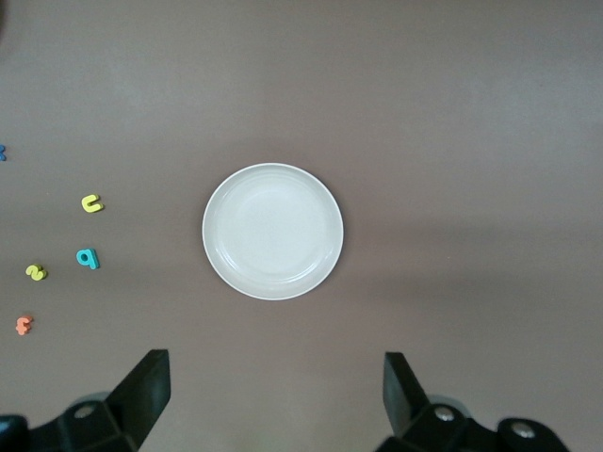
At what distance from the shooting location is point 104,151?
51.5 centimetres

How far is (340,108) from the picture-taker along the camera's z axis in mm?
499

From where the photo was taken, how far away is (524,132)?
0.50 m

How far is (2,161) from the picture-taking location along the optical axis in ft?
1.71

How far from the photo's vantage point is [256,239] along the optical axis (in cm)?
53.7

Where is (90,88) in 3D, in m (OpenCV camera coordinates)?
(-0.293, -0.192, 0.497)

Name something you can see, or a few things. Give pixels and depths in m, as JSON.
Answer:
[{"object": "beige plate", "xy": [271, 233], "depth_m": 0.535}]

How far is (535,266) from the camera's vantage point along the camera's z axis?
0.54m

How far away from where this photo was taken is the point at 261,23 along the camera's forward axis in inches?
18.78

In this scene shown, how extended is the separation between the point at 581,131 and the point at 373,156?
11.39 inches

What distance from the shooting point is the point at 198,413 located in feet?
1.99

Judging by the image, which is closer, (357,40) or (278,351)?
(357,40)

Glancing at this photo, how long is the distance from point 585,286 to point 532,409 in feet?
0.71

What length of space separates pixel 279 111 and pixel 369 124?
0.413 ft

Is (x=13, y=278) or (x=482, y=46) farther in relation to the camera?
(x=13, y=278)

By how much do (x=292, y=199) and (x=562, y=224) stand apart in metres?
0.40

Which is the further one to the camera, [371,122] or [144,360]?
[371,122]

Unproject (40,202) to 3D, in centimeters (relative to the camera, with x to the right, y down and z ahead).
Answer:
(-38.8, -3.6, 53.2)
